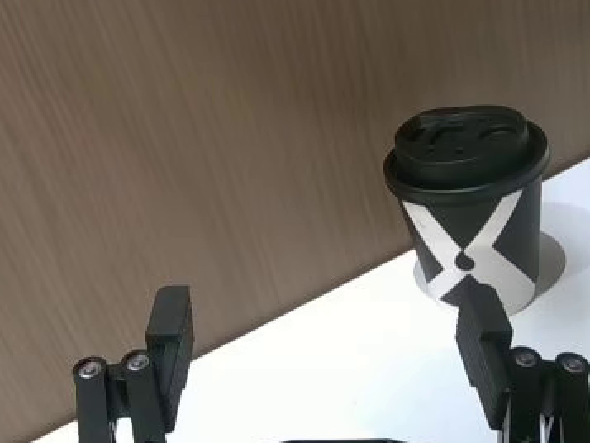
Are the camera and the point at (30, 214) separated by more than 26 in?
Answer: no
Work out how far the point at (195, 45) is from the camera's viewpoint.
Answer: ~13.9 in
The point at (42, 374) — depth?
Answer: ~15.3 in
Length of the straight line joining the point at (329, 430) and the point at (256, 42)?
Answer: ~8.6 in
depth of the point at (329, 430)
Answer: ~14.0 in
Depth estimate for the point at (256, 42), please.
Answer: ~14.5 in
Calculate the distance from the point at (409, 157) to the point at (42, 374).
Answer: ~9.7 in
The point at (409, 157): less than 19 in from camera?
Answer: yes
